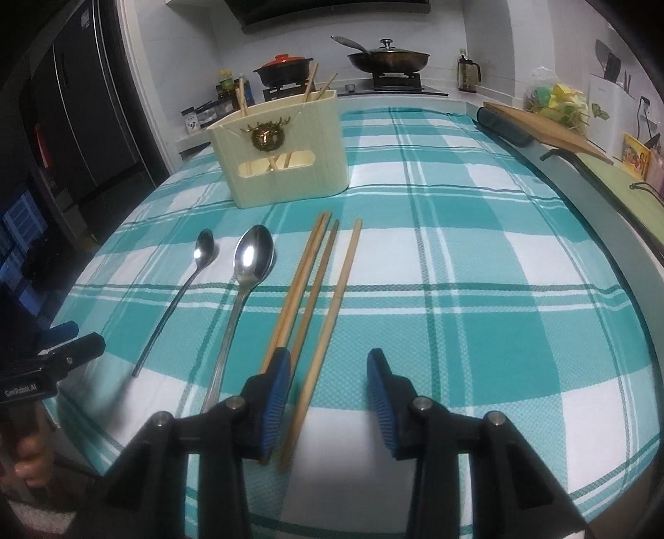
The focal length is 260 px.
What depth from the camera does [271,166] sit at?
0.910ft

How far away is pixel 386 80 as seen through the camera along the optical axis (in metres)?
0.72

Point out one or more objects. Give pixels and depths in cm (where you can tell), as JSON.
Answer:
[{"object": "lidded pan", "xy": [388, 58]}, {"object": "cream utensil holder", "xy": [281, 165], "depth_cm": 28.0}, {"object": "wooden cutting board", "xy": [538, 129]}]

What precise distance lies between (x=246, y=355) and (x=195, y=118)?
3.313 feet

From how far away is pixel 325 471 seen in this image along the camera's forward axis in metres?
0.12

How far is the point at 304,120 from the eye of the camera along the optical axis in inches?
9.15

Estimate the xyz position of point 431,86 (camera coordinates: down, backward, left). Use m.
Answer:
(-0.997, -0.890, -0.518)

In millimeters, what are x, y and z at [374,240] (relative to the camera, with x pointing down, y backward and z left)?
(-45, -239, -45)

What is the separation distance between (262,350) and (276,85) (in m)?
1.07

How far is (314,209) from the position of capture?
29.3 centimetres

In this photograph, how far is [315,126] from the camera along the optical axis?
0.785 feet

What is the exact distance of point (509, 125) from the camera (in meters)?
0.34

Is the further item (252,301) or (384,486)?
(252,301)

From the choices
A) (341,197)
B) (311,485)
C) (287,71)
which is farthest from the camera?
(287,71)

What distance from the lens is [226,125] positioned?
0.763 feet

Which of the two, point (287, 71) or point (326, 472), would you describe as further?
point (287, 71)

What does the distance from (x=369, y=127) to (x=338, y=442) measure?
2.062 ft

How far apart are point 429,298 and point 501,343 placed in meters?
0.07
